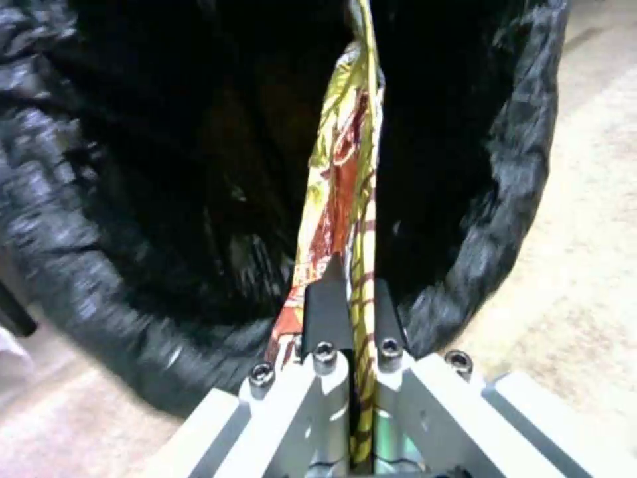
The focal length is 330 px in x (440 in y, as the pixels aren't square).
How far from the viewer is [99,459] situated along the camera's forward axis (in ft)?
1.370

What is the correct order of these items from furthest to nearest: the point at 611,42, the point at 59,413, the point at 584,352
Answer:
1. the point at 611,42
2. the point at 59,413
3. the point at 584,352

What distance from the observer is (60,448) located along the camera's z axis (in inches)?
17.69

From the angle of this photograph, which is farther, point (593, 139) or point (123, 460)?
point (593, 139)

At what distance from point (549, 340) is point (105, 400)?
0.603 m

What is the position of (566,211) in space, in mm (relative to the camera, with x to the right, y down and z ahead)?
(381, -28, 500)

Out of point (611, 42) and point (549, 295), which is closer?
point (549, 295)

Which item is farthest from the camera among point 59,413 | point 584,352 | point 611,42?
point 611,42

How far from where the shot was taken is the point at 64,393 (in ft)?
1.709

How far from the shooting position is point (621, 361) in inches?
13.57

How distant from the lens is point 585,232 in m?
0.465

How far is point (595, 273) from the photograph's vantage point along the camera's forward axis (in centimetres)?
41.9

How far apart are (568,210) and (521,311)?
188mm

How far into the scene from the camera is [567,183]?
0.538 m

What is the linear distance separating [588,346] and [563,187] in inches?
9.83

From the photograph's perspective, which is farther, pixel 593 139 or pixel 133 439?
pixel 593 139

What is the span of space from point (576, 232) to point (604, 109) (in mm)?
327

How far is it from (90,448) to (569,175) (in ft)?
2.604

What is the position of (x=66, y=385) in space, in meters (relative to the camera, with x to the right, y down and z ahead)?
(-0.416, 0.185, 0.534)

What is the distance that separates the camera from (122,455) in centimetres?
41.2

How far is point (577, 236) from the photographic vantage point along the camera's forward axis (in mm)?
463

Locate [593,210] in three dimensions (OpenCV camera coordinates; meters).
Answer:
(0.414, -0.029, 0.489)

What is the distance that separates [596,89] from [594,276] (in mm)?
469
